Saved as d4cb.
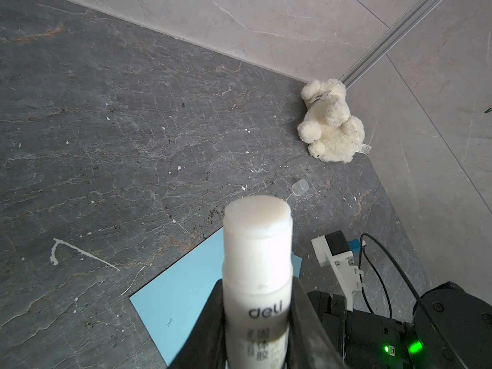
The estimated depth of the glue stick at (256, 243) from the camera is 6 cm.
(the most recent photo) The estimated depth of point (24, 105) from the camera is 26 cm.
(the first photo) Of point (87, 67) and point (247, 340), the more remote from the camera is point (87, 67).
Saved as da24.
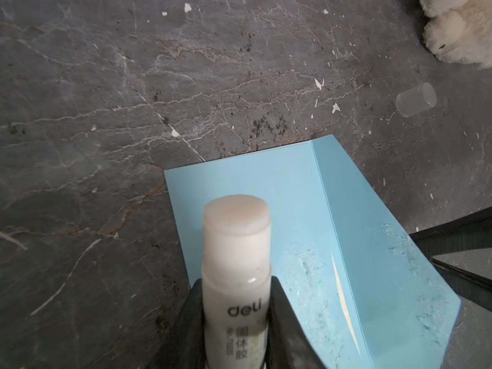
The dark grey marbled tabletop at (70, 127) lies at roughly 9 cm from the camera.
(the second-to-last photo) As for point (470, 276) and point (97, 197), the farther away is point (470, 276).
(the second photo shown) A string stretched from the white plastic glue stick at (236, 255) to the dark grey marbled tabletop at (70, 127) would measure 9 cm.
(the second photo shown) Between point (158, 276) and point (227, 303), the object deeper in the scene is point (158, 276).
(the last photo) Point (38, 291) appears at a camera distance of 8 cm.
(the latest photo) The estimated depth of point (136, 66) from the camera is 11 cm.
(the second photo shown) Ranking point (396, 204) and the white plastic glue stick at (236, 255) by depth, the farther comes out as point (396, 204).
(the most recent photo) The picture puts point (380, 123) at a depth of 21 cm.
